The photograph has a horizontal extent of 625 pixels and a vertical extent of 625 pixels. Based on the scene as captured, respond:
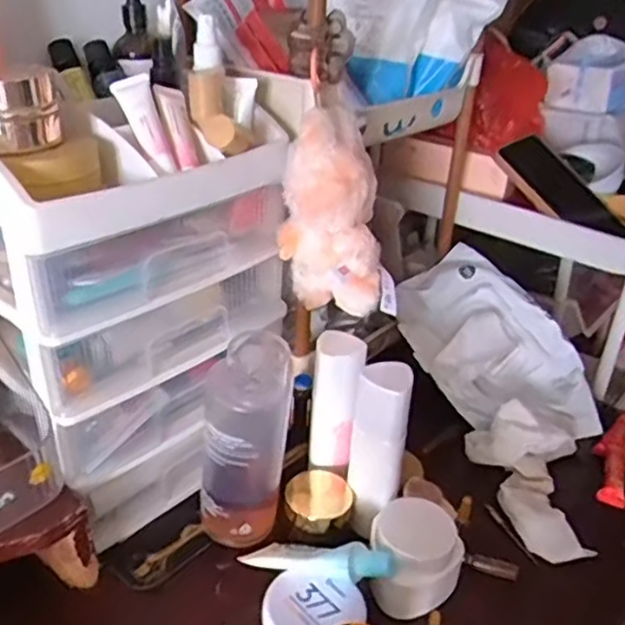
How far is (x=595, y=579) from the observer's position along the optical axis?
1.798 feet

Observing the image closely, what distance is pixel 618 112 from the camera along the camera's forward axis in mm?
940

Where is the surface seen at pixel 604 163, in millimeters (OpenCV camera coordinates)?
(348, -178, 819)

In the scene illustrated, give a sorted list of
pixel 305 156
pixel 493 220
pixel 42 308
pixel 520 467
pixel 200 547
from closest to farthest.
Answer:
pixel 42 308 → pixel 305 156 → pixel 200 547 → pixel 520 467 → pixel 493 220

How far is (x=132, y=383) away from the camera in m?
0.512

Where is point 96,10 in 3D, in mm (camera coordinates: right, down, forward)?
(-175, -245, 542)

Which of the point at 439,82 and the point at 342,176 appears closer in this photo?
the point at 342,176

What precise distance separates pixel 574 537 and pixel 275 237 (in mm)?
347

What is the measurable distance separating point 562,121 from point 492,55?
126 mm

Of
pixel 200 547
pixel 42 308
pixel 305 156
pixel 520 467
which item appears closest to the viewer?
pixel 42 308

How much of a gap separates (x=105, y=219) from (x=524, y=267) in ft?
2.584

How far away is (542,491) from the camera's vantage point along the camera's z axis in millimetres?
612

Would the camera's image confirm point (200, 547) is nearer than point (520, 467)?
Yes

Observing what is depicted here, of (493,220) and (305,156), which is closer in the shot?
(305,156)

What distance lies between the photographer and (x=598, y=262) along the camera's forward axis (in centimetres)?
71.7

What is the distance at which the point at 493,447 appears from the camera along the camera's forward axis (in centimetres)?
62.0

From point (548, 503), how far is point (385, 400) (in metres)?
0.191

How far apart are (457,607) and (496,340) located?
27.6cm

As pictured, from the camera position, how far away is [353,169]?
0.517 metres

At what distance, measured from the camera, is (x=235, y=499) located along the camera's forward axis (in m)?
0.542

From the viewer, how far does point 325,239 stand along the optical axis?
0.535 m

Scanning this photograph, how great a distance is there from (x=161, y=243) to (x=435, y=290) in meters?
0.359

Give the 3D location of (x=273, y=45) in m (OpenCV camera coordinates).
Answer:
(-0.034, -0.232, 0.586)
